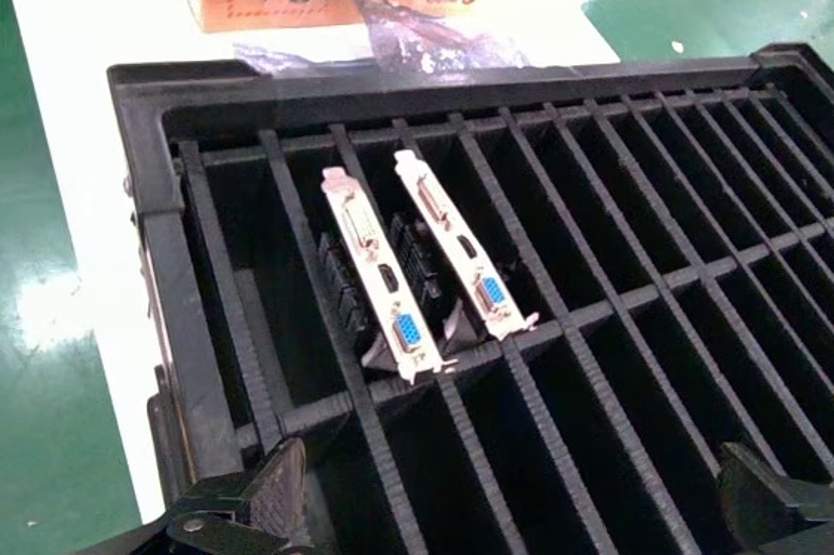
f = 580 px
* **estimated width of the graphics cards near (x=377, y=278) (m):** 0.018
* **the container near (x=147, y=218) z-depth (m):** 0.232
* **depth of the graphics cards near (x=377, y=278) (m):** 0.252
